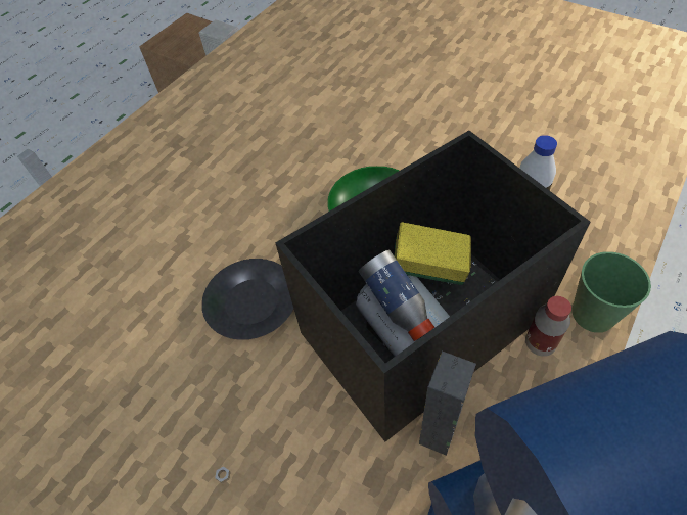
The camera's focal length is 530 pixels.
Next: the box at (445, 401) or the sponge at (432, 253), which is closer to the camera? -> the box
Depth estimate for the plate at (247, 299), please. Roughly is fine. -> roughly 82cm
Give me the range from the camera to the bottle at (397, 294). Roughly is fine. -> roughly 61cm
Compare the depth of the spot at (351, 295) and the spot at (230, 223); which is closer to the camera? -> the spot at (351, 295)
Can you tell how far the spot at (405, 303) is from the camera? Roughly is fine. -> roughly 61cm
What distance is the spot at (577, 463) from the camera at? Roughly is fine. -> roughly 22cm
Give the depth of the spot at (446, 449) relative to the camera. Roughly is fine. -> roughly 65cm
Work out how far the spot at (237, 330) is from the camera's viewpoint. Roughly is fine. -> roughly 79cm
